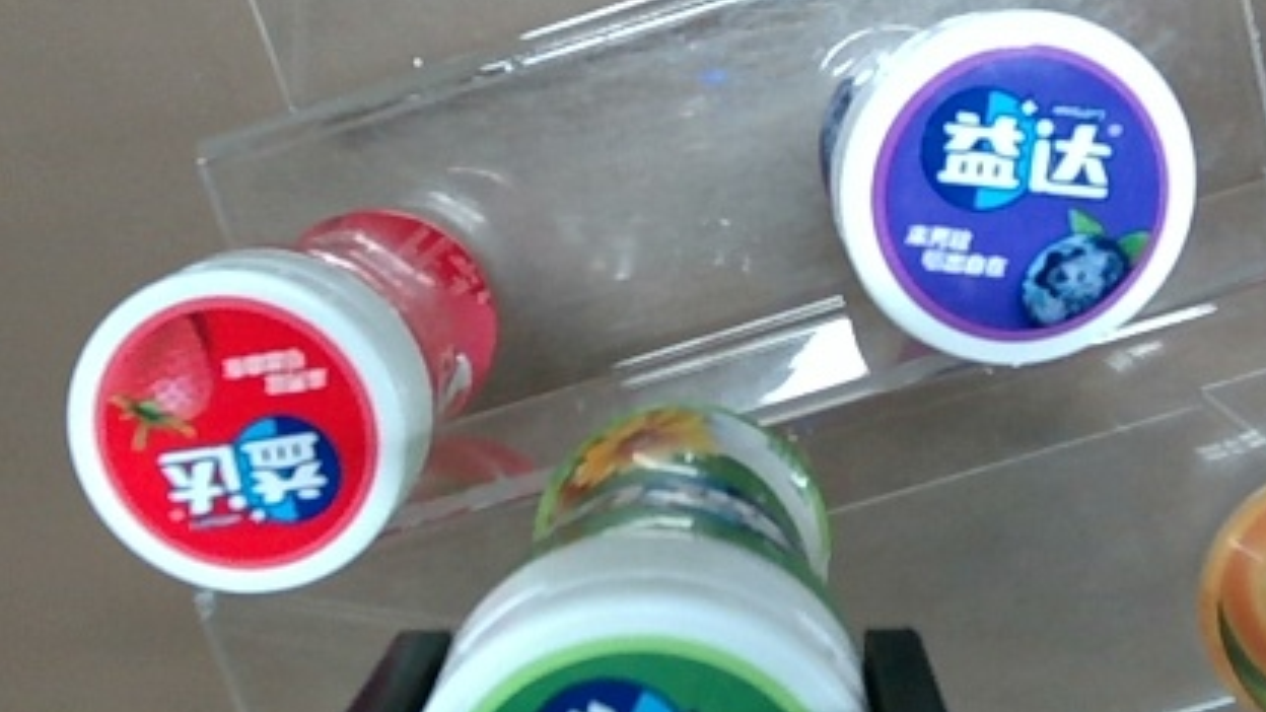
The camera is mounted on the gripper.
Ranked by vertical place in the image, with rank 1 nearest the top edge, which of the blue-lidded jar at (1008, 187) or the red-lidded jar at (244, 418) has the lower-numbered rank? The blue-lidded jar.
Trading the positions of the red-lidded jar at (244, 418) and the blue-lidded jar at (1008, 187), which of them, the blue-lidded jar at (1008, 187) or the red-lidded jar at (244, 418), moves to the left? The blue-lidded jar.
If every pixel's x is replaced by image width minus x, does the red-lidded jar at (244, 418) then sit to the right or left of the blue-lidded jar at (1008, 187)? Right.
